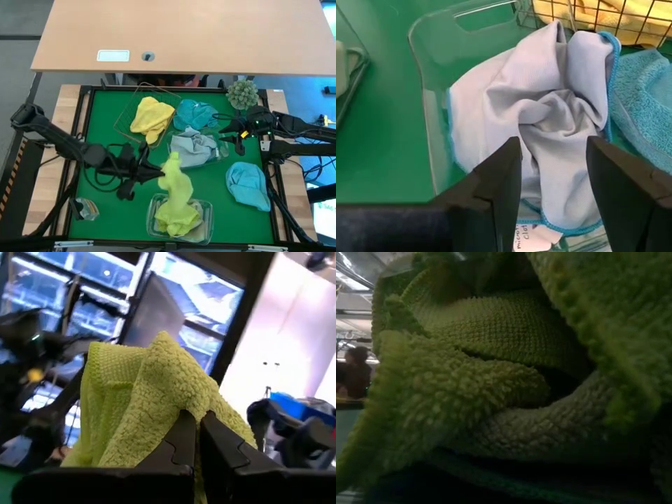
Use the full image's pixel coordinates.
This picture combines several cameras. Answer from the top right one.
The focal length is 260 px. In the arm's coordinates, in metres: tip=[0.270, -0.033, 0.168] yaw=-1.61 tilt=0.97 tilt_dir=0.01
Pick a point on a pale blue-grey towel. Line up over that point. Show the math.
Pale blue-grey towel: pixel (536, 117)
Where the gripper would land: (552, 220)
Gap right in the picture ≈ -0.010 m
Gap up in the picture ≈ 0.081 m
Picture right, in the arm's axes = (cos(yaw), sin(yaw)) = (cos(-1.61), sin(-1.61)) = (-0.039, -0.999)
Picture up, in the arm's axes = (-sin(yaw), cos(yaw)) = (0.999, -0.039)
Move = gap right × picture right + gap up × picture up = -0.010 × (-0.039, -0.999) + 0.081 × (0.999, -0.039) = (0.081, 0.007) m
Goal = tip + move = (0.270, -0.033) + (0.081, 0.007) = (0.351, -0.026) m
Distance to move = √(0.081² + 0.007²) = 0.081 m
Lined up before the move (within 0.02 m)? 0.081 ≥ 0.02, so no
